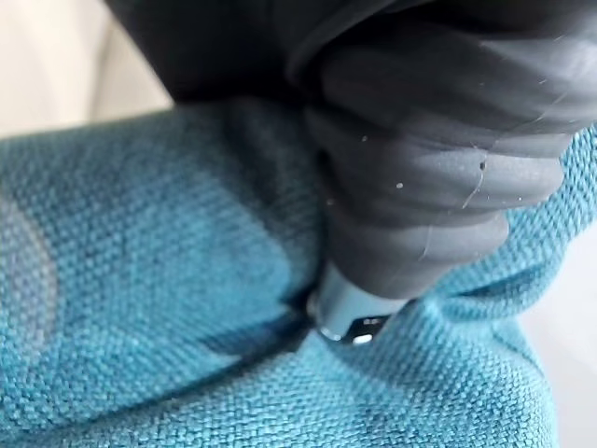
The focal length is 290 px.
Work out how far the spot at (554, 176) is from the camera's viewpoint.
A: 0.037 m
B: 0.116 m
C: 0.206 m
D: 0.065 m
Answer: D: 0.065 m
Find the distance between the spot at (404, 66) and the camera.
A: 0.057 m
B: 0.083 m
Answer: A: 0.057 m
Along the viewing direction, how far away is the spot at (190, 184)?
A: 0.076 m
B: 0.053 m
Answer: A: 0.076 m
Estimate depth: the spot at (62, 257).
A: 0.047 m
B: 0.177 m
C: 0.073 m
D: 0.113 m
Answer: C: 0.073 m
Roughly how far is the spot at (396, 352) from the spot at (29, 259) in the actual scene?
A: 0.161 m
B: 0.099 m
Answer: B: 0.099 m
